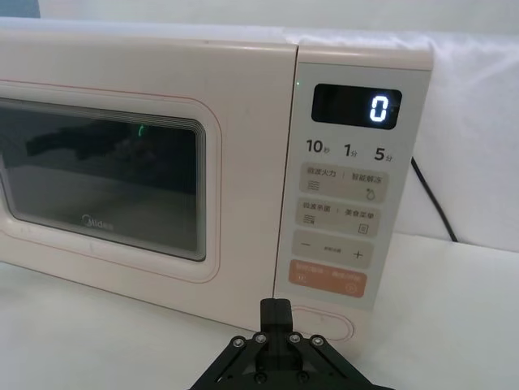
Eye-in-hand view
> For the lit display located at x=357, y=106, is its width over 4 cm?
No.
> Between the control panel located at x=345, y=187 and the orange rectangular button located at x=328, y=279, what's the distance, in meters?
About 0.077 m.
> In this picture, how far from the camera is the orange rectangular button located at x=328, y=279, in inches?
About 9.8 in.
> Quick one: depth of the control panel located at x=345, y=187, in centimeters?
About 21.9 cm.
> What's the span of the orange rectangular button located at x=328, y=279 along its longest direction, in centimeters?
About 5.9 cm.
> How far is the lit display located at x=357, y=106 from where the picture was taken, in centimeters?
About 19.9 cm.
